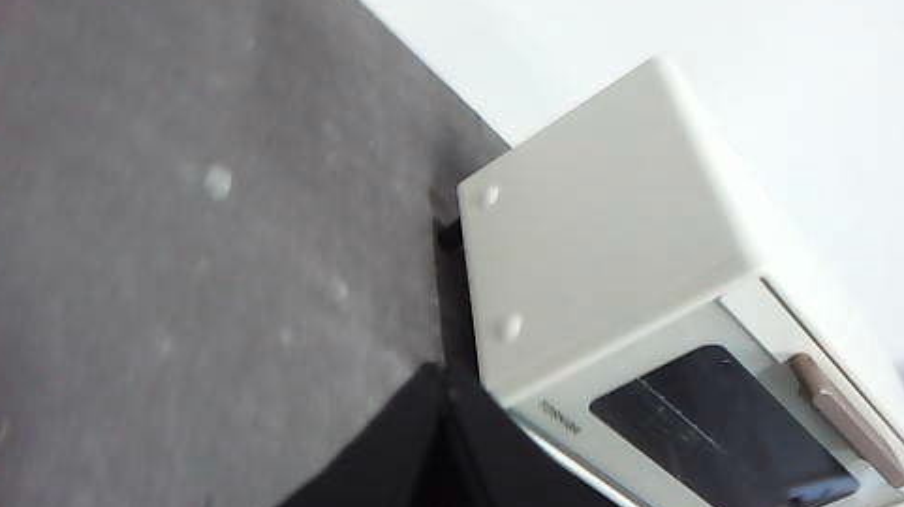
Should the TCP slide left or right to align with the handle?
Right.
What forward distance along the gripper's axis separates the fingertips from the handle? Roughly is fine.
289 mm.
